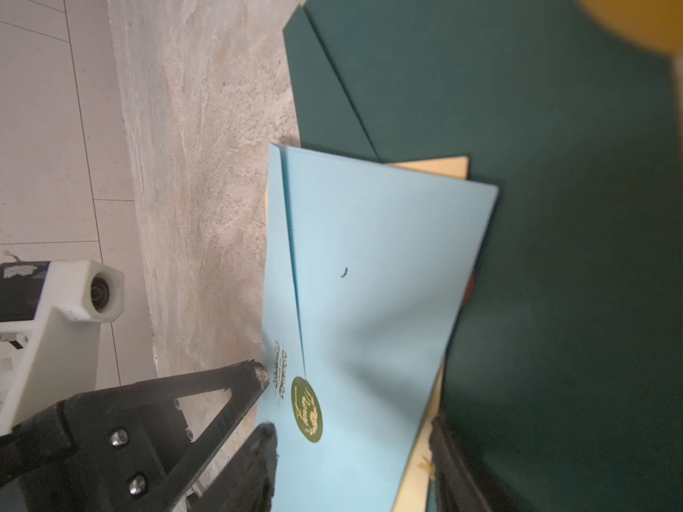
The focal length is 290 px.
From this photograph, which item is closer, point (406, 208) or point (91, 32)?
point (406, 208)

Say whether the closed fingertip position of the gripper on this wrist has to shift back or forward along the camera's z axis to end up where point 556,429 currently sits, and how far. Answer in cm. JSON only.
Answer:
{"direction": "back", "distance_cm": 2.4}

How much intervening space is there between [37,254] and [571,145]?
611mm

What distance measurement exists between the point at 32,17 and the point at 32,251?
31.0 centimetres

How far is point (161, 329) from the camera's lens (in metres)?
0.401

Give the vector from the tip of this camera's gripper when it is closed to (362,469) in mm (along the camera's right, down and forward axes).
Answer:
(6, 33, 30)

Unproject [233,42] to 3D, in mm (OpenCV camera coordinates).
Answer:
(-63, -116, 176)

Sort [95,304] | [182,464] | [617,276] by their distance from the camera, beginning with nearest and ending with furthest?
1. [617,276]
2. [182,464]
3. [95,304]

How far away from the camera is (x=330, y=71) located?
0.116 metres

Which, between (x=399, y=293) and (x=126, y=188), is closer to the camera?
(x=399, y=293)

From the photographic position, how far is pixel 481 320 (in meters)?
0.081

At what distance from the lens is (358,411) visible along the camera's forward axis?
12.1 cm

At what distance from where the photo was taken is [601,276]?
6.1cm

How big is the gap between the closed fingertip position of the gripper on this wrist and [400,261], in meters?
0.056

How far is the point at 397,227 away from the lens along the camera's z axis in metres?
0.098

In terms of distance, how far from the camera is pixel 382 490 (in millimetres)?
114

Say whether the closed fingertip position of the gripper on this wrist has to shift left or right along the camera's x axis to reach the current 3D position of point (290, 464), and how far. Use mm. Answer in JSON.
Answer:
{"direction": "left", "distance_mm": 34}

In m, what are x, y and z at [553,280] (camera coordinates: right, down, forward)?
(0.052, 0.006, 0.068)

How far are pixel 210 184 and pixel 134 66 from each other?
0.252 m

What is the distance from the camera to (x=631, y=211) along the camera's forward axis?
2.25 inches

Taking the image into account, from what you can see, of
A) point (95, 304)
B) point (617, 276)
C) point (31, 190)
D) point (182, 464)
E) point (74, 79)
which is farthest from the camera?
point (74, 79)

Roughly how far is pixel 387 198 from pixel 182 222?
248 millimetres

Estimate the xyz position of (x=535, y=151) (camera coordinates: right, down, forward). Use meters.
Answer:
(0.047, -0.023, 0.068)

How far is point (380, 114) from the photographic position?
0.326 ft

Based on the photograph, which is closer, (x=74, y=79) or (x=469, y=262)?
(x=469, y=262)

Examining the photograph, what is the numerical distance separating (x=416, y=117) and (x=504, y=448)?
9.5cm

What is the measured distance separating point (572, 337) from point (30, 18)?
0.702 metres
